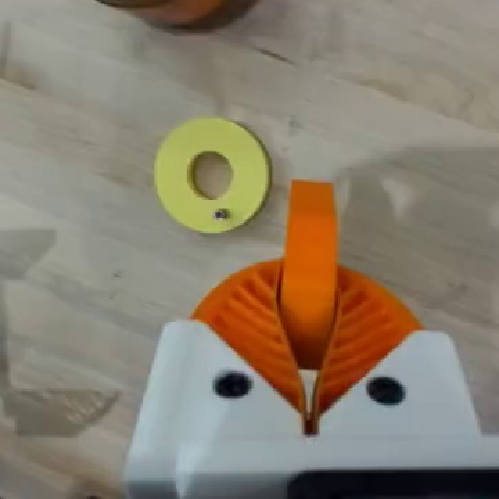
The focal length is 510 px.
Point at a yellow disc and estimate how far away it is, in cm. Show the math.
Pixel: (201, 136)
Opposite edges: (155, 175), (269, 175)
Apparent size = 269 − 155 = 114 px
Physical size ≈ 9.0 cm
Depth = focal length × physical size ÷ apparent size = 510 × 9.0 ÷ 114 = 40.3 cm
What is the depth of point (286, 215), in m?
0.403
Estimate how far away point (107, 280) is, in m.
0.430
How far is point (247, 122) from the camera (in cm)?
39.9
